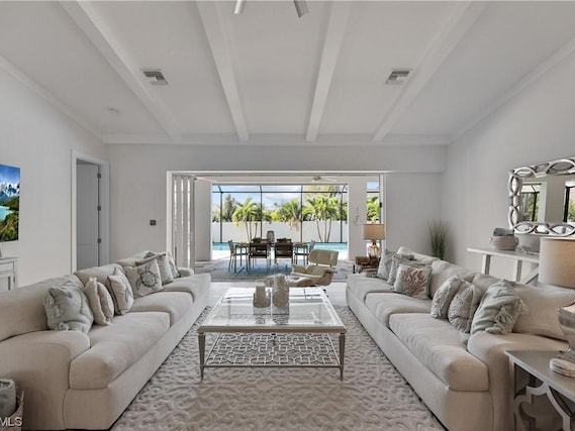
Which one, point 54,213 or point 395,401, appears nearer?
point 395,401

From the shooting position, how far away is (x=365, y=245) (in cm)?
1051

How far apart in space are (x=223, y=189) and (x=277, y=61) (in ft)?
30.6

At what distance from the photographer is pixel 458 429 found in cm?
212

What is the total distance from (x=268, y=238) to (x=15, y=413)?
732cm

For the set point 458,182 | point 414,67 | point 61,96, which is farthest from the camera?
point 458,182

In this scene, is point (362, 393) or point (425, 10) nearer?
point (362, 393)

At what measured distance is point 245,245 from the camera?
8.66 m

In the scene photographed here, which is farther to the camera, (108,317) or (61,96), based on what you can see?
(61,96)

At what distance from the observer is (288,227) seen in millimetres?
13052

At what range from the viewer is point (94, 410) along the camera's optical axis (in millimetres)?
2083

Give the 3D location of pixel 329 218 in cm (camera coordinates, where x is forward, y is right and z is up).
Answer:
(1300, 156, -11)

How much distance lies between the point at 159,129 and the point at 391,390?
576cm

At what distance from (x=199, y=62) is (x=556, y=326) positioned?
4112 millimetres

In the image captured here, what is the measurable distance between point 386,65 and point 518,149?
2.22 metres

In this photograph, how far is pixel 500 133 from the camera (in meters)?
5.17

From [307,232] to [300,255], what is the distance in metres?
3.18

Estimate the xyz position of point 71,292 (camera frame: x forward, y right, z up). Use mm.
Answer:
(2583, -1620, -575)

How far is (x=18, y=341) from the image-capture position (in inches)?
83.7

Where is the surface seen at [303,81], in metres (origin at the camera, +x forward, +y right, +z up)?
(4.55, 0.21, 1.74)

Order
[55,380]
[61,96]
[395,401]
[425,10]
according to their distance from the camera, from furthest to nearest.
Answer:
[61,96] → [425,10] → [395,401] → [55,380]

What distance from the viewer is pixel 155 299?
141 inches

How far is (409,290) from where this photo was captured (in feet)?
12.8
